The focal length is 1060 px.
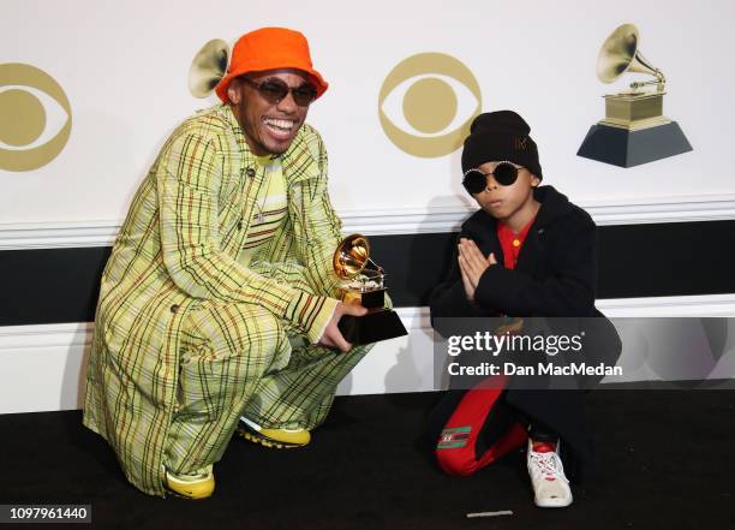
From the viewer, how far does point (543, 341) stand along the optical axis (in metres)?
3.27

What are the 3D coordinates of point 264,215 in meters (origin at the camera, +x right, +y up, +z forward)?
(-0.33, 0.16, 3.38)

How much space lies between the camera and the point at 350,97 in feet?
12.8

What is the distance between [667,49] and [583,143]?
0.47 meters

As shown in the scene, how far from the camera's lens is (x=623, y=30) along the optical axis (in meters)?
3.98

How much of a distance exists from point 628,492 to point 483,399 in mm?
522

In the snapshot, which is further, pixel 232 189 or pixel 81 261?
pixel 81 261

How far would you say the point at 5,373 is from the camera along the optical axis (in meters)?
3.92

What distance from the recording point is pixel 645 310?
4195mm

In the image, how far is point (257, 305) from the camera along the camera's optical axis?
3074 mm

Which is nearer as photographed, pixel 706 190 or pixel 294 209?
pixel 294 209

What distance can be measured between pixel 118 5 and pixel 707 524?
8.46 feet

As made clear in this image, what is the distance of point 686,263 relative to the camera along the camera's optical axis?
420cm

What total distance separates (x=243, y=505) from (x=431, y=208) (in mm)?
1436

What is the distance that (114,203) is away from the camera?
387 cm

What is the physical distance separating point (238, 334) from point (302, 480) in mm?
548

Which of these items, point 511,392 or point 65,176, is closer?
point 511,392

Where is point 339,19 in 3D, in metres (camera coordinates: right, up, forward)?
(-0.10, 0.89, 3.84)

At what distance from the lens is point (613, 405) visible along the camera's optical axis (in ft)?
12.6

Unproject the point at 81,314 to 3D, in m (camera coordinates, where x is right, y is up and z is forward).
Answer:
(-1.06, -0.18, 3.94)

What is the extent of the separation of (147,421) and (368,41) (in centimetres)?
162
